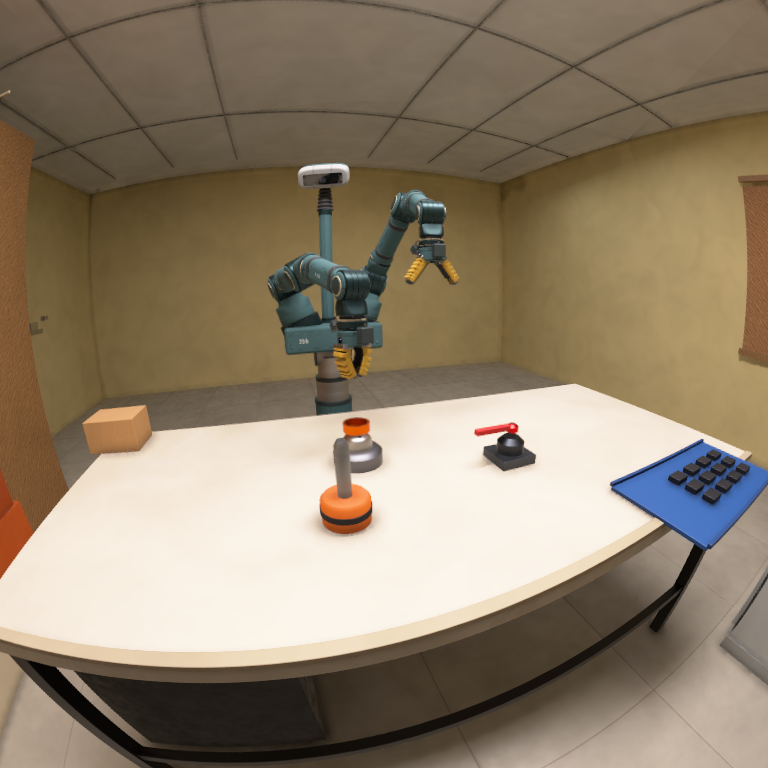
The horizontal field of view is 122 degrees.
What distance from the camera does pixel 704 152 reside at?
1.749m

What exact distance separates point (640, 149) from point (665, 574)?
3664 millimetres

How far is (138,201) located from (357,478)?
489.8 cm

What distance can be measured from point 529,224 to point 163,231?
4880 millimetres

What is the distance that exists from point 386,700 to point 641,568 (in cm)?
123.0

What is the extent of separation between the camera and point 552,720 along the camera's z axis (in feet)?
2.138

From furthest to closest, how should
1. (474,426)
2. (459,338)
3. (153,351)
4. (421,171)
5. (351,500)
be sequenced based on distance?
1. (459,338)
2. (421,171)
3. (153,351)
4. (474,426)
5. (351,500)

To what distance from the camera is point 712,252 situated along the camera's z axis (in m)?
2.001

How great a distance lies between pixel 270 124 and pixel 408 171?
7.482ft

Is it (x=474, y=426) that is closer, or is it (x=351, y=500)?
(x=351, y=500)

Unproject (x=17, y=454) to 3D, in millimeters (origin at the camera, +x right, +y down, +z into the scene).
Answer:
(-2065, 397, 1251)

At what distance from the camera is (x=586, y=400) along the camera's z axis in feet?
3.990

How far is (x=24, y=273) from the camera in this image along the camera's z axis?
1.341 metres

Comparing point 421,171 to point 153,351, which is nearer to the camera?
point 153,351

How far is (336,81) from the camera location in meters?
2.068

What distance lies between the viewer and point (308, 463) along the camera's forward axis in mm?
831

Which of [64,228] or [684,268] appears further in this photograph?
[64,228]

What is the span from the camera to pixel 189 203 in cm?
374.1

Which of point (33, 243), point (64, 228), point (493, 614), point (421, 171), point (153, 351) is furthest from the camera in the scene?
point (421, 171)

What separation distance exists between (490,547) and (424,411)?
0.670 meters

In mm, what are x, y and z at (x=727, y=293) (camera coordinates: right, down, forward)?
(2826, -745, 1941)

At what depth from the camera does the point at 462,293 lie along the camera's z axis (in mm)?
5094

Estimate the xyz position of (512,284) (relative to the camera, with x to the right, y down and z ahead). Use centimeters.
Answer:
(191.1, -148.0, 499.9)
